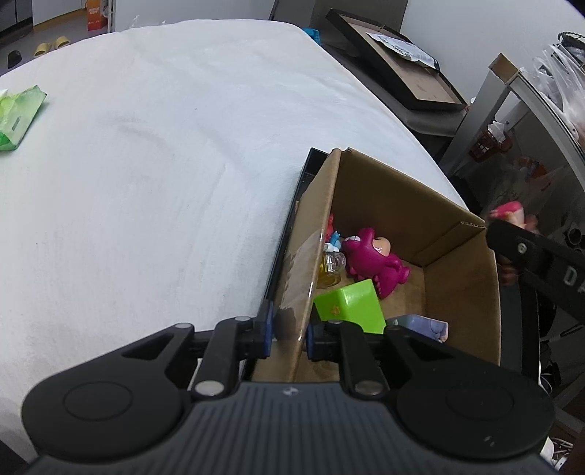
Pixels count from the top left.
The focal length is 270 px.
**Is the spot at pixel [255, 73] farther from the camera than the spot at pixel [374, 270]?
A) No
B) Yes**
B) Yes

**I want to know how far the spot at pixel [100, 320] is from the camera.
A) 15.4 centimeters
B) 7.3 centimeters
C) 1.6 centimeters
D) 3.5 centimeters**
A) 15.4 centimeters

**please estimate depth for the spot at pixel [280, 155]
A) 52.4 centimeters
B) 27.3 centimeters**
B) 27.3 centimeters

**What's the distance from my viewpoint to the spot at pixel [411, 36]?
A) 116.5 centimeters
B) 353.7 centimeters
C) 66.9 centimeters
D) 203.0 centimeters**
C) 66.9 centimeters

